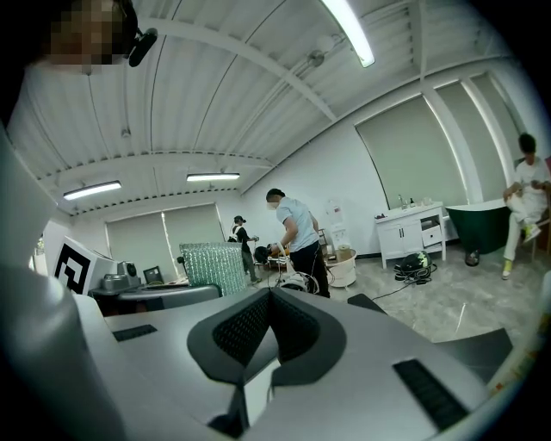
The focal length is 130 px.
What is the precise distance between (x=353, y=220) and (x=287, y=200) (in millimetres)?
1681

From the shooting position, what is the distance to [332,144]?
2.278 m

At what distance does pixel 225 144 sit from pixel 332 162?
83.15 inches

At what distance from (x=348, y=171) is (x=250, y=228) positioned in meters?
3.285

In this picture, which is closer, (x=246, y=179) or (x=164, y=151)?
(x=164, y=151)

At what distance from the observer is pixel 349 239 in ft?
6.915

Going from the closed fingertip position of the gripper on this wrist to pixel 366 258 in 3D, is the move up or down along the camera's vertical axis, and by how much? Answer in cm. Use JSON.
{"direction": "down", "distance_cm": 66.5}

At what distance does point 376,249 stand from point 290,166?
8.570ft

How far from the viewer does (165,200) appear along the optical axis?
2897 mm

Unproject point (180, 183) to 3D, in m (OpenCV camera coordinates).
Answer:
(-2.272, -0.919, 2.695)

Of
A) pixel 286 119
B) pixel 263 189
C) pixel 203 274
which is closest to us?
pixel 203 274

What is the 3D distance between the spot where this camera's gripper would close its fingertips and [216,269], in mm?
67

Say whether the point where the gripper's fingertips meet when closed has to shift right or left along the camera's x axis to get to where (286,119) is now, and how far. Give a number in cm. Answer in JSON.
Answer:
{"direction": "right", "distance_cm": 23.6}

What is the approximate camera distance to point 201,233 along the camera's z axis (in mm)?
3502

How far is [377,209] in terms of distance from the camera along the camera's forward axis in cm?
195.1

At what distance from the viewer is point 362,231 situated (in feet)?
7.042

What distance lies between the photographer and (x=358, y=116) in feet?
5.904

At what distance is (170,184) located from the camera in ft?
8.363

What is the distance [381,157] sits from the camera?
1764mm

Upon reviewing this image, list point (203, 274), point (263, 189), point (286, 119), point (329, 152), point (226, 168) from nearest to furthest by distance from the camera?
1. point (203, 274)
2. point (286, 119)
3. point (329, 152)
4. point (226, 168)
5. point (263, 189)

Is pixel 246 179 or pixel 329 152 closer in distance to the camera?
pixel 329 152

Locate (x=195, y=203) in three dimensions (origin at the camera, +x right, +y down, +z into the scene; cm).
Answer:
(-227.5, -52.1, 344.6)

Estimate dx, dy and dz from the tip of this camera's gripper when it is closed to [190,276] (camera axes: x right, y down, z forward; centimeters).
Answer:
(-8.6, 0.8, 1.8)

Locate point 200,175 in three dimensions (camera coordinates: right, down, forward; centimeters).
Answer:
(-135.4, -85.6, 213.2)

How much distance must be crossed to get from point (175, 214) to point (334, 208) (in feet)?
13.084

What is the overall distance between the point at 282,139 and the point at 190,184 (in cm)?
253.5
